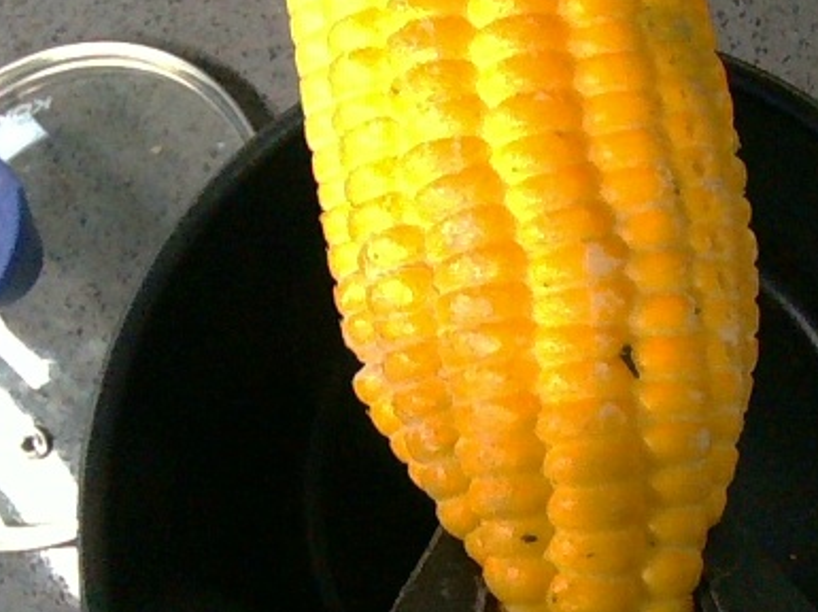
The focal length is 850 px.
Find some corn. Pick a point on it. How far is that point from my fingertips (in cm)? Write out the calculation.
Where the fingertips would meet: at (576, 487), depth ~ 10.0 cm
Corn: at (532, 179), depth ~ 7.7 cm
Ahead = object depth - fingertip depth = 7.7 - 10.0 = -2.3 cm
Right of the fingertips ~ -0.6 cm
Down from the fingertips ~ -3.3 cm
Straight-line distance = sqrt(ahead**2 + right**2 + down**2) = sqrt((-2.3)**2 + (-0.6)**2 + (-3.3)**2) = 4.1 cm
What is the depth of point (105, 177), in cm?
28.1
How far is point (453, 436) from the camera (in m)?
0.079
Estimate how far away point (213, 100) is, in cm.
27.6
